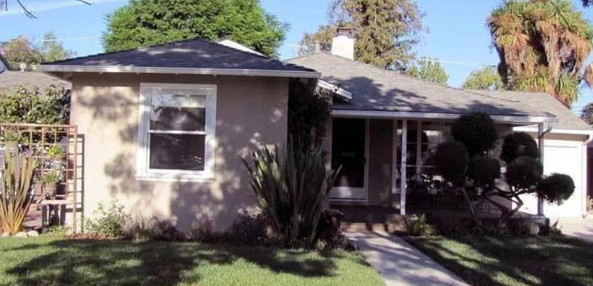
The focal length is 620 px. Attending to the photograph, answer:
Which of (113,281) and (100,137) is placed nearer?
(113,281)

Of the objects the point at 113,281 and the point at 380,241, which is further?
the point at 380,241

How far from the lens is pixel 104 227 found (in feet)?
33.8

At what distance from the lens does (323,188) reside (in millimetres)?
9664

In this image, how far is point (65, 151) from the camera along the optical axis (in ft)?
34.8

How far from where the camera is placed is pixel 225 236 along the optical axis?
10281 mm

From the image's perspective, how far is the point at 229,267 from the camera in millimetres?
7527

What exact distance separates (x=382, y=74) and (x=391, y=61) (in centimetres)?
1789

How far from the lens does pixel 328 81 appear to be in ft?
45.9

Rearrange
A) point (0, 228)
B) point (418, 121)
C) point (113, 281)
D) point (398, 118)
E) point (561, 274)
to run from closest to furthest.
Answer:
point (113, 281)
point (561, 274)
point (0, 228)
point (398, 118)
point (418, 121)

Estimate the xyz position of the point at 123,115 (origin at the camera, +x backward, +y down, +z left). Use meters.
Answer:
(-10.66, -0.47, 2.97)

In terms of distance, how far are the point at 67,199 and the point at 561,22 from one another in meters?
18.0

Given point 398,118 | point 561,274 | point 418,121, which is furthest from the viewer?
point 418,121

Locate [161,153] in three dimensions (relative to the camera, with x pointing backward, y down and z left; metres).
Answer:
(-10.70, 0.19, 2.33)

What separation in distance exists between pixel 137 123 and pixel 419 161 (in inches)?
298

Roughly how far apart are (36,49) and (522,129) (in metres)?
42.9

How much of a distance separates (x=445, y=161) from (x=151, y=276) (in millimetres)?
6511

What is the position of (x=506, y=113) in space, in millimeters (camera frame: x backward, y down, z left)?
(-13094, -632, -4426)

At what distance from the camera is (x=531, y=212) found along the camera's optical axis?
16.8 meters

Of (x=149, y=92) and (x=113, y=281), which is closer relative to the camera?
(x=113, y=281)

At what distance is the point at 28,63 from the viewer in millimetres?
45656

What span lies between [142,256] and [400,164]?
26.8ft

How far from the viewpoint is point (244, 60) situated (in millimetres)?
10711
